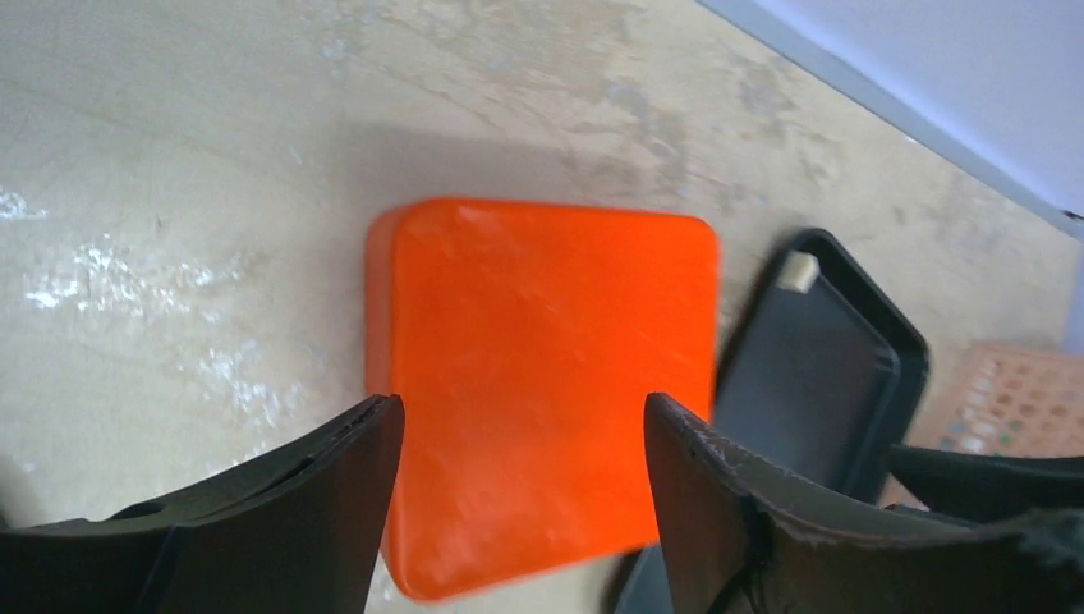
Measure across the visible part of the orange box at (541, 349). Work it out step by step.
Actual span ≈ 17.9 cm
Endpoints: (541, 204), (541, 571)
Span in the image = 571 − 204 = 367 px
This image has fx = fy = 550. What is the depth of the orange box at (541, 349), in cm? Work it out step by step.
Distance = focal length × actual span ÷ span in the image = 550 × 17.9 ÷ 367 = 26.8 cm
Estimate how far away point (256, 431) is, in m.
0.264
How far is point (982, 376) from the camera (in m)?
0.556
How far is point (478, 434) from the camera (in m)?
0.250
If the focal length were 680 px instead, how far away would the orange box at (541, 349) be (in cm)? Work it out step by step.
Distance = focal length × actual span ÷ span in the image = 680 × 17.9 ÷ 367 = 33.2 cm
